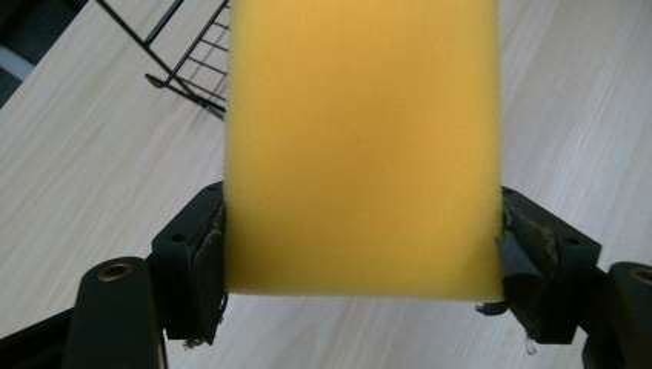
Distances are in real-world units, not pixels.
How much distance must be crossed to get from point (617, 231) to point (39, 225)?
1.405 ft

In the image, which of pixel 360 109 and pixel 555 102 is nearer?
pixel 360 109

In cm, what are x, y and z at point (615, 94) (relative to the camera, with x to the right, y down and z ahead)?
(20.2, -6.3, 23.1)

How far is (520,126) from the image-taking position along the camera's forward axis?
0.773 feet

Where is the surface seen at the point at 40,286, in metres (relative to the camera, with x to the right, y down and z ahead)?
(-0.225, 0.080, 0.261)

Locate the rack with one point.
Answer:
(188, 59)

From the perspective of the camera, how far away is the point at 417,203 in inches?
3.15

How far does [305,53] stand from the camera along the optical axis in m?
0.083

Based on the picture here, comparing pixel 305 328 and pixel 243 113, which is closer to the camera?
pixel 243 113

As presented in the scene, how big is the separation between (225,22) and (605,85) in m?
0.311

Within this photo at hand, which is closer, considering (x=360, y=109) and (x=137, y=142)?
(x=360, y=109)

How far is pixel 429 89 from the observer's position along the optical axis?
0.082 metres

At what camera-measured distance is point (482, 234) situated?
8.0 cm

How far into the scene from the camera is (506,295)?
79 mm

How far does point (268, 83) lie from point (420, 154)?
1.63 inches

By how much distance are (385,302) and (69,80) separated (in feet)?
1.146

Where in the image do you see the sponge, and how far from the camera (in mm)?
(362, 145), 81 mm

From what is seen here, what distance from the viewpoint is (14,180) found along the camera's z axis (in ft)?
0.963

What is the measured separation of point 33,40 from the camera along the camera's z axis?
135.4 cm
